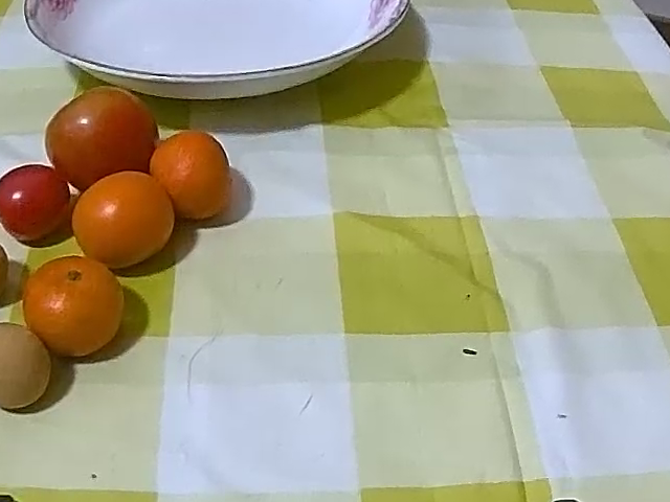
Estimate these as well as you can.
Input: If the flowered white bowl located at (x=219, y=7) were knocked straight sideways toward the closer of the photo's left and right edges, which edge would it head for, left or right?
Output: left
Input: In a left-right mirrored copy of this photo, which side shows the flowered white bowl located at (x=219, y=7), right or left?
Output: right
